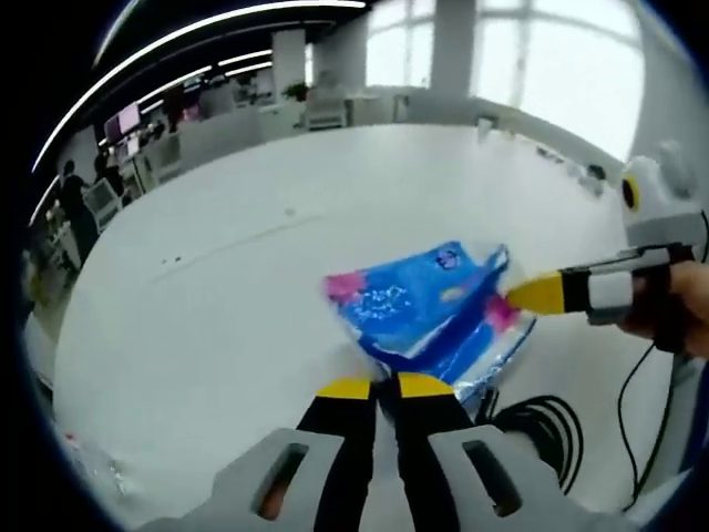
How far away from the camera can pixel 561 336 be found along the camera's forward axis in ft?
0.631

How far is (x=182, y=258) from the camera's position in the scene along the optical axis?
0.864 feet

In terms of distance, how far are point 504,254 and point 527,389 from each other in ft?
0.402

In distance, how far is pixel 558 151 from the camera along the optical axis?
1335 millimetres

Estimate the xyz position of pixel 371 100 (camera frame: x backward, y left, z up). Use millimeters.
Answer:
(-2377, 77, 2159)

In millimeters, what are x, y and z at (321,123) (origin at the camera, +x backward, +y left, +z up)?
(-2418, 688, 1831)

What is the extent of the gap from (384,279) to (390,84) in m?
3.775

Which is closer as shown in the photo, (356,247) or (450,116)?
(356,247)

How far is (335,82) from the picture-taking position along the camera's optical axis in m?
3.527

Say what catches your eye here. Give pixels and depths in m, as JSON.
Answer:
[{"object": "white table", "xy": [244, 255], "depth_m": 0.269}, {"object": "blue plastic packet", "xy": [432, 310], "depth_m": 0.133}]

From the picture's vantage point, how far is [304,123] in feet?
7.757

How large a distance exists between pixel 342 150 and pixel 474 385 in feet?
2.014

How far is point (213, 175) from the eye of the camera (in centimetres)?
50.0

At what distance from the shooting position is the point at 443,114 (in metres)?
2.221

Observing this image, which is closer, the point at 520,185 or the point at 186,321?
the point at 186,321

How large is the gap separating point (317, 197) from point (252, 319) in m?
0.239

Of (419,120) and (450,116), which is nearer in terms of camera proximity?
(450,116)

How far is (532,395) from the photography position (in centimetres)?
15.3
